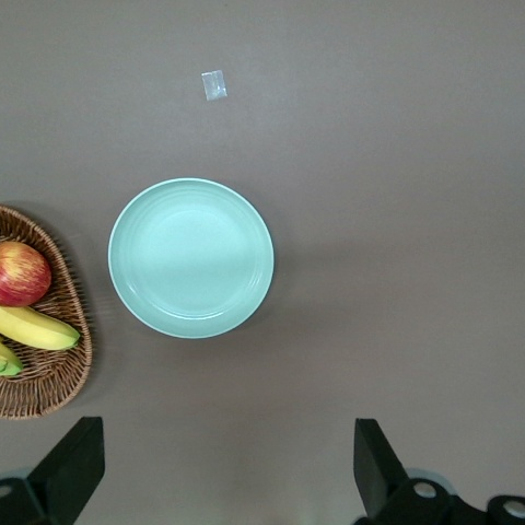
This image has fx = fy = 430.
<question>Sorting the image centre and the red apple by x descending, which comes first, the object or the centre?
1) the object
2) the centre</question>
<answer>2</answer>
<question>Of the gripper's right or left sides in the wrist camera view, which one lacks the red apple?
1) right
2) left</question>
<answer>1</answer>
